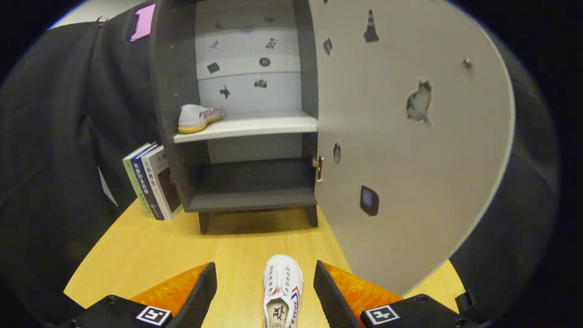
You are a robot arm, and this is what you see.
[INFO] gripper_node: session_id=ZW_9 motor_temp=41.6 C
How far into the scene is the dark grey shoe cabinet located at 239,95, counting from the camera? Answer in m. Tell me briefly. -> Estimated at 0.615 m.
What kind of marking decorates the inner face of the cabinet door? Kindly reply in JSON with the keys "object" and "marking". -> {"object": "cabinet door", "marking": "scattered dark stickers or decals"}
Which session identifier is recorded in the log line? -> The recorded session identifier is ZW_9.
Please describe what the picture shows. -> The picture shows an open cabinet with a shoe on its upper shelf, standing on a wooden surface beside some upright books, with another shoe lying between the two fingers of a gripper in the foreground.
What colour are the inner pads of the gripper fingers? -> The inner pads of the gripper fingers are orange.
